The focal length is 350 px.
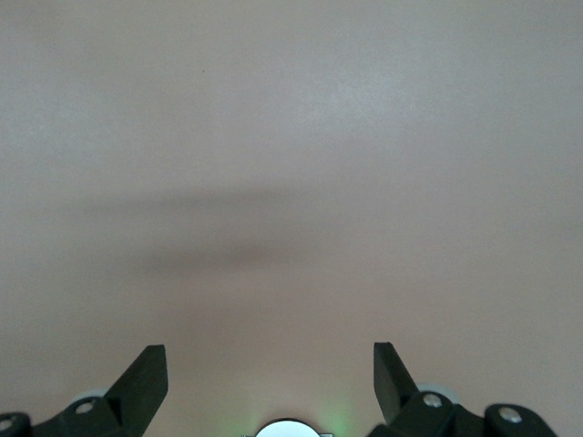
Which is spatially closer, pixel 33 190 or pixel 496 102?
pixel 496 102

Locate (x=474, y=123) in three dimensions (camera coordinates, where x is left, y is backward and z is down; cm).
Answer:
(-29.7, -57.6, -15.9)

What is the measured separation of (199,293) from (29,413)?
0.447 m

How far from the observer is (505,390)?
2.261ft

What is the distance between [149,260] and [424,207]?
0.496 meters

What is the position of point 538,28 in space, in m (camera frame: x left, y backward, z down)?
(-0.379, -0.541, -0.296)

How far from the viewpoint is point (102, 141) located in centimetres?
59.1

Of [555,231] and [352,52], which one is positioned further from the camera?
[555,231]

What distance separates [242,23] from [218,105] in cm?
13.1

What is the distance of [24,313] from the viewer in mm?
660

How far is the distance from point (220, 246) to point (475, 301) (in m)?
0.477

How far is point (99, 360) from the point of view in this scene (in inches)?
26.85

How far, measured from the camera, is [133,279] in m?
0.645

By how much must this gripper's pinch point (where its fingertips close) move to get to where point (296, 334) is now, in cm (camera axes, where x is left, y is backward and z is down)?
(-1.6, -50.4, 15.8)

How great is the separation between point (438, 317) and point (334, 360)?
0.213 m

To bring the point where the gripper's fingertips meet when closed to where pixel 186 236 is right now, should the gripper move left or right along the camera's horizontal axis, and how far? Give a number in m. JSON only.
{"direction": "left", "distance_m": 0.180}

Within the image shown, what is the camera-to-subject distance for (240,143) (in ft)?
1.934

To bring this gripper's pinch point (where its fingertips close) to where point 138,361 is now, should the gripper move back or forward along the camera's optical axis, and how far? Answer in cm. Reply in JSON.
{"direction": "back", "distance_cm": 3.1}

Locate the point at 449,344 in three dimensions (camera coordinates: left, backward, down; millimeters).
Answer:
(-297, -669, 238)

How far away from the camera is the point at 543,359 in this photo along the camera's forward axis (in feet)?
2.204

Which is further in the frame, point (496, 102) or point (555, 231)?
point (555, 231)

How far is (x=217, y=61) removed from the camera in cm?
56.0

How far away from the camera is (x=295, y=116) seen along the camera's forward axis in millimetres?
578

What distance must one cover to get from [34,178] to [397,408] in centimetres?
70.3

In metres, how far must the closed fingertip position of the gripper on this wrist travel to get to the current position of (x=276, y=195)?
0.457
